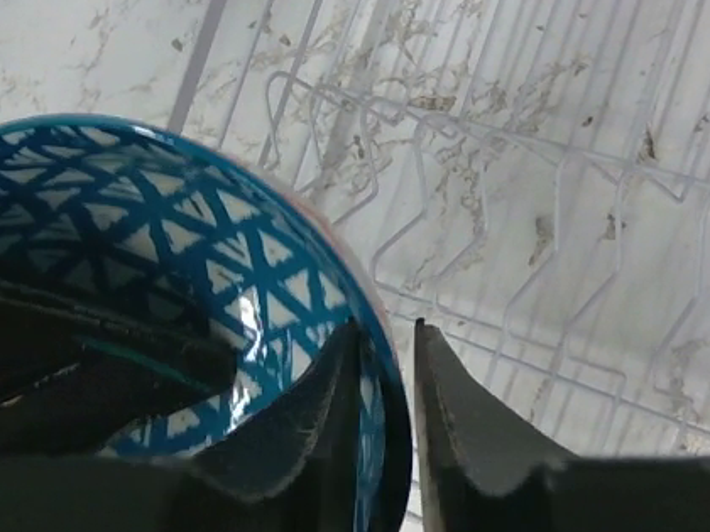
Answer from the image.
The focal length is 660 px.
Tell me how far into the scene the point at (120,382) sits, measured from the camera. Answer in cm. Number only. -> 16
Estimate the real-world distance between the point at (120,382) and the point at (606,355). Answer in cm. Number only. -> 25
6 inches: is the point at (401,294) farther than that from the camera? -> yes
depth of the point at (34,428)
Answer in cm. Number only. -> 15
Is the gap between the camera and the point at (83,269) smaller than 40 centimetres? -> yes
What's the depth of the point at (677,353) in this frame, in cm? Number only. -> 32
